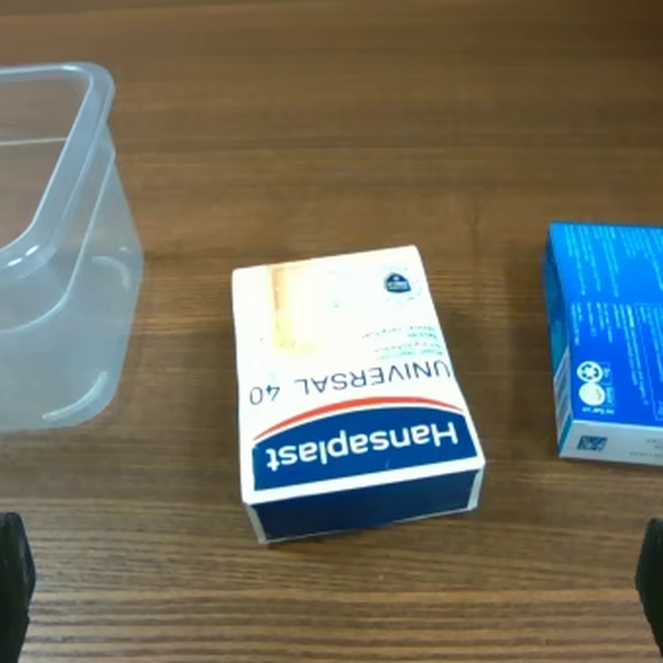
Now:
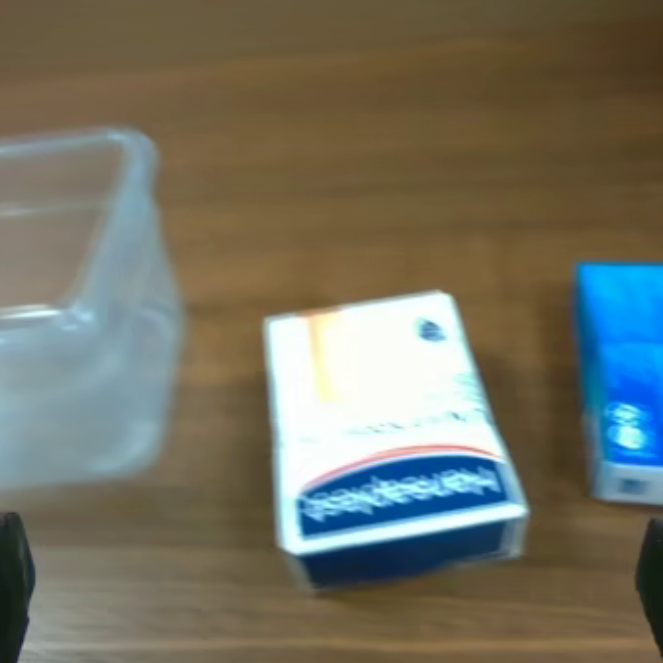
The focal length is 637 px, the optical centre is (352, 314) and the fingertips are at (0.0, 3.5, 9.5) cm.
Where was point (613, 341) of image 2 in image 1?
[580, 299]
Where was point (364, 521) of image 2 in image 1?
[322, 471]
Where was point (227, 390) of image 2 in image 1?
[189, 339]
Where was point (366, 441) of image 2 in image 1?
[327, 392]
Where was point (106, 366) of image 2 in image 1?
[58, 311]
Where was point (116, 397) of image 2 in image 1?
[68, 344]
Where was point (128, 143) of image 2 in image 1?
[83, 75]
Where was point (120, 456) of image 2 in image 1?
[73, 404]
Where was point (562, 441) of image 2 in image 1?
[526, 397]
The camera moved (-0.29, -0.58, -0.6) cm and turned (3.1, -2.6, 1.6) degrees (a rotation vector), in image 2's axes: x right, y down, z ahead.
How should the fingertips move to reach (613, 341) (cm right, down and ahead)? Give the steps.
Match in image 1: (580, 299)
Lens distortion: small
Without the rotation = (580, 299) rotated by (-3.1, 2.6, -1.6) degrees = (613, 327)
Shift in y = 327 − 341 = -14 px
Pixels from centre = 327 − 314 = 13 px
Depth = (focal length × move down − pixels from centre × move ahead) ÷ shift = (637 × (-0.58) − 13 × (-0.6)) ÷ (-14) = (-369.46 − (-7.8)) ÷ (-14) = -361.66 ÷ (-14) = 25.8 cm
Right of the camera = (x − centre x) × depth ÷ focal length = (613 − 352) × 25.8 ÷ 637 = 10.6 cm
Down from the camera = (y − centre y) × depth ÷ focal length = (341 − 314) × 25.8 ÷ 637 = 1.1 cm
From the fingertips = (right, down, depth) − fingertips = (10.6, 1.1, 25.8) − (0.0, 3.5, 9.5) = (10.6, -2.4, 16.3) cm
Between the fingers? no
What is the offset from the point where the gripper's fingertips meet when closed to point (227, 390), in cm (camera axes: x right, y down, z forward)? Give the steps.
Match in image 1: (189, 339)
Lens distortion: small, but the point shifts too little to triangulate reliably
Depth by eye ≈ 30.2 cm
Right of the camera = (x − centre x) × depth ÷ focal length = (227 − 352) × 30.2 ÷ 637 = -5.9 cm
Down from the camera = (y − centre y) × depth ÷ focal length = (390 − 314) × 30.2 ÷ 637 = 3.6 cm
From the fingertips = (right, down, depth) − fingertips = (-5.9, 3.6, 30.2) − (0.0, 3.5, 9.5) = (-5.9, 0.1, 20.7) cm
Between the fingers? no
